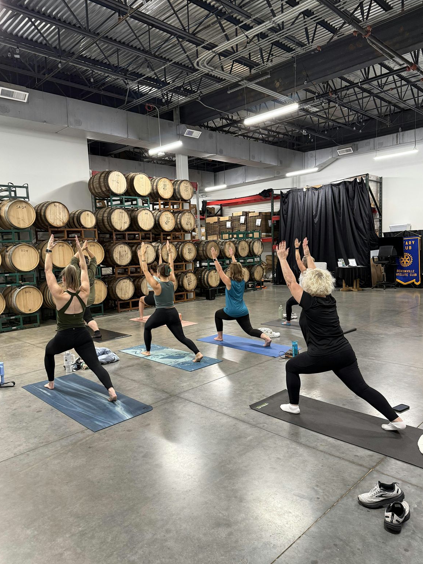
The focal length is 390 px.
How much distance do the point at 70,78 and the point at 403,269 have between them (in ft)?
40.5

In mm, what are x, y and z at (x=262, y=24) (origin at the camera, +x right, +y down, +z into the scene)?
(908, -4612, 7019)

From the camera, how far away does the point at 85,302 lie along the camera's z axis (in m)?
4.41

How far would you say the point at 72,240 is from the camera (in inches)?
394

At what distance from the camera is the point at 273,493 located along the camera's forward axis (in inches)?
104

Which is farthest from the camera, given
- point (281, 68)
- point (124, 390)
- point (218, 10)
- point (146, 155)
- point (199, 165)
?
point (199, 165)

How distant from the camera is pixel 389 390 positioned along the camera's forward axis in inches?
174

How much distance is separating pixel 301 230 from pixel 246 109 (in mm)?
6073

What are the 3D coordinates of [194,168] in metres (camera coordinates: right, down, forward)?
(-0.92, -6.27, 21.63)

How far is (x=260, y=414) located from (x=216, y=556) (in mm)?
1864

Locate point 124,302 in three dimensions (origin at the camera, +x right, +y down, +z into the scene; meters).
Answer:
(-2.48, 0.59, 11.07)

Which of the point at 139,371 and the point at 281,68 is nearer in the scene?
the point at 139,371

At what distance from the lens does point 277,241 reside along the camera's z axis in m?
17.7

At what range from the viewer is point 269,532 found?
7.45 ft

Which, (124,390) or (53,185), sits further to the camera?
(53,185)

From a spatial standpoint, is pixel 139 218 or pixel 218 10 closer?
pixel 218 10

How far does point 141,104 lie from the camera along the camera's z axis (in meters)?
12.4

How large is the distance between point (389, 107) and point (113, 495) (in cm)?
1609

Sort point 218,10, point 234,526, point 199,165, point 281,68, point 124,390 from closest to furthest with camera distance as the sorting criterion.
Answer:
point 234,526 → point 124,390 → point 218,10 → point 281,68 → point 199,165

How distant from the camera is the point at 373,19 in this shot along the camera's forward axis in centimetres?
801

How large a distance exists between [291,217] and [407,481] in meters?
14.9

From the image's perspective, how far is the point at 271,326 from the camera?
8.10 meters

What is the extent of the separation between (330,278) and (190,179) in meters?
18.8
